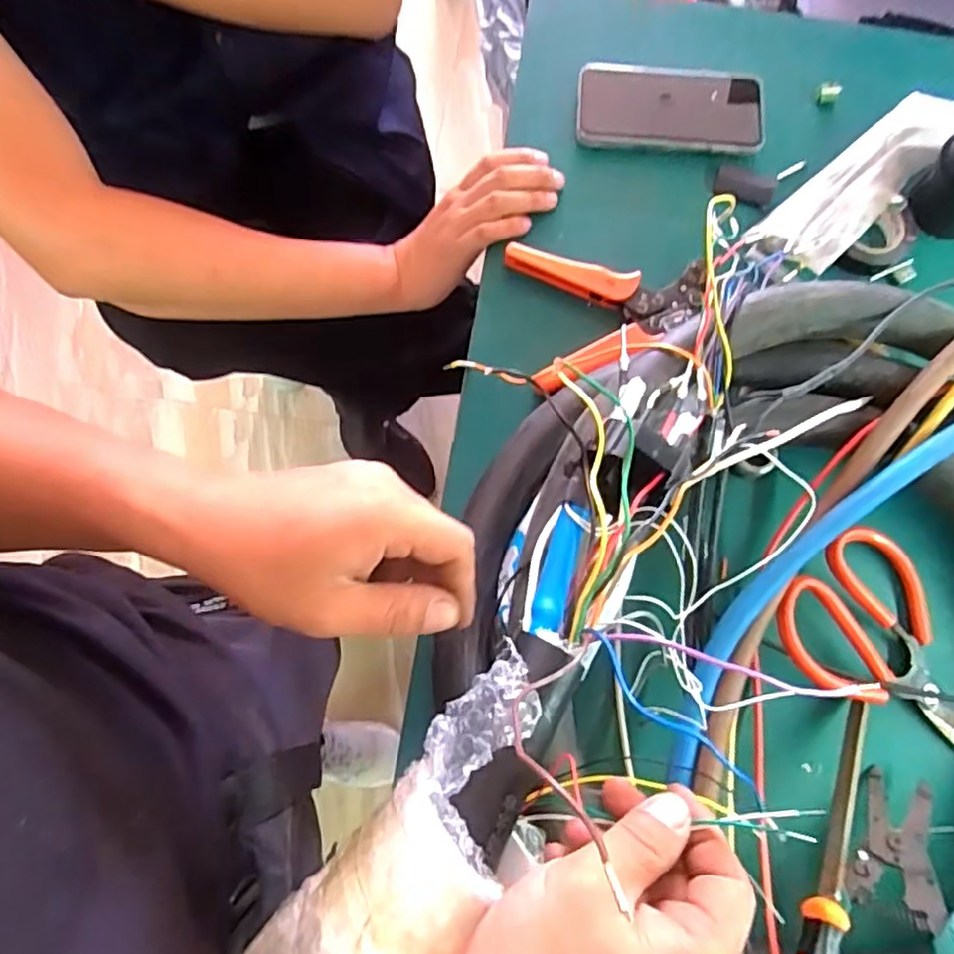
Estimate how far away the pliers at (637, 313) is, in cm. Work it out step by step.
Opposite edges: (504, 265), (704, 265)
Real size across the view ≈ 16.1 cm
Apparent size = 704 − 504 = 200 px
Focal length ≈ 660 px
Distance from the camera = focal length × real size ÷ apparent size = 660 × 16.1 ÷ 200 = 53.1 cm
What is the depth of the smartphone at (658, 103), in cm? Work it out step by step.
Opposite edges: (577, 104), (762, 114)
Real size across the view ≈ 16.4 cm
Apparent size = √((762 − 577)² + (114 − 104)²) = 185 px
Distance from the camera = focal length × real size ÷ apparent size = 660 × 16.4 ÷ 185 = 58.5 cm
